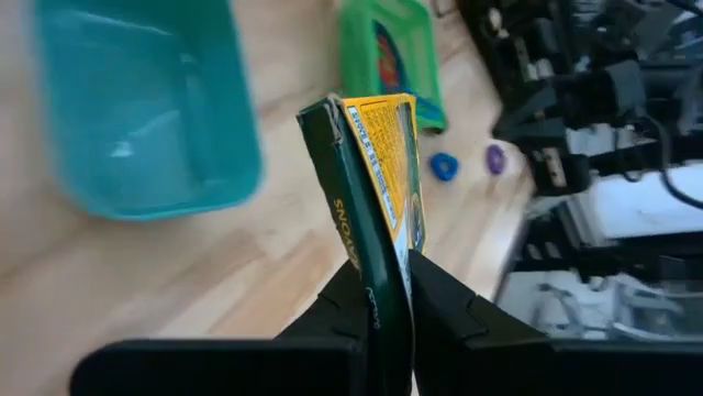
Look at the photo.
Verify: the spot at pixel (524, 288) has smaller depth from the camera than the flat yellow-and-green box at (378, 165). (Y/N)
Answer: N.
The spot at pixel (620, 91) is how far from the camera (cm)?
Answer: 33.1 cm.
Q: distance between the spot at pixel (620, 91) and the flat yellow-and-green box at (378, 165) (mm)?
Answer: 364 mm.
